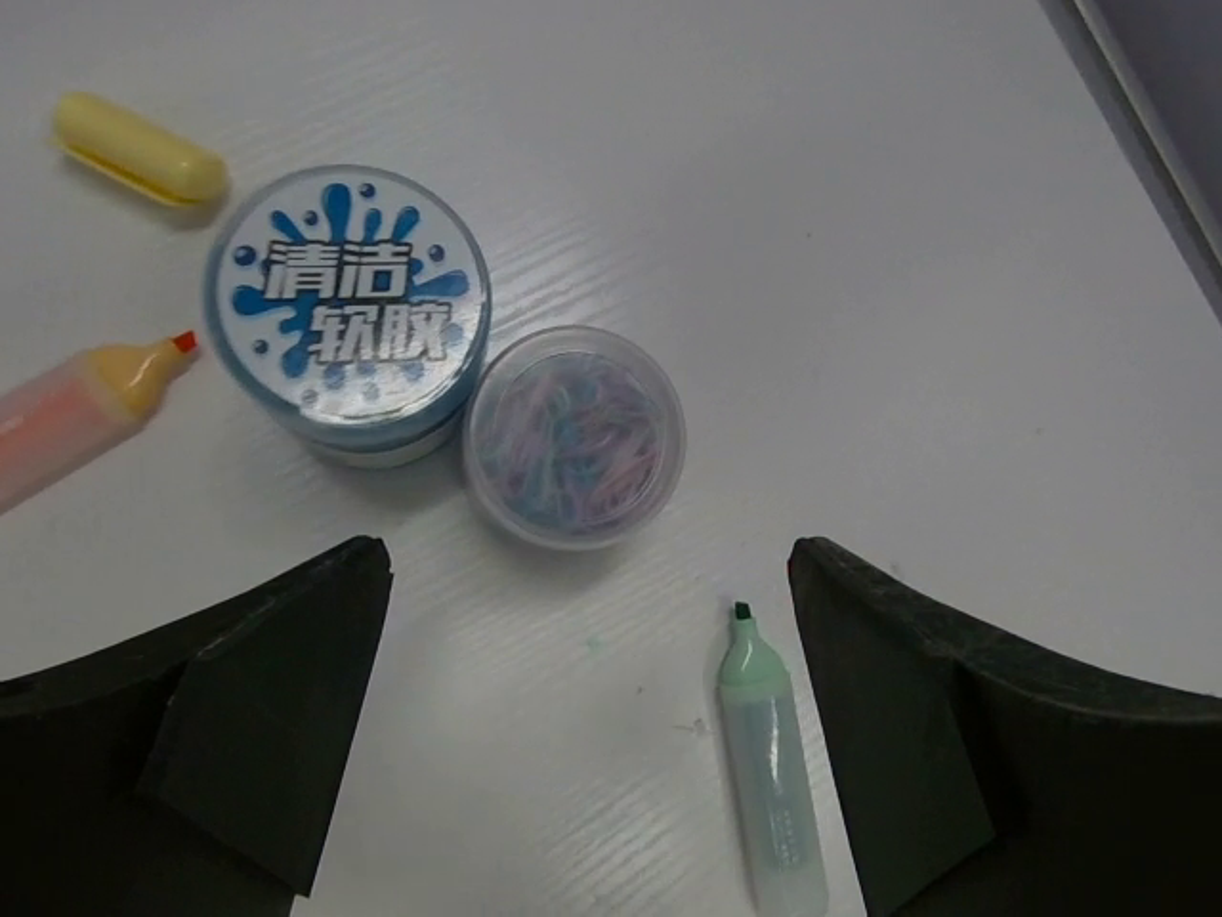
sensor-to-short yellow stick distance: 0.21m.
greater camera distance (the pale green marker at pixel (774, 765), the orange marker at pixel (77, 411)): The pale green marker.
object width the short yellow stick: 0.02m.
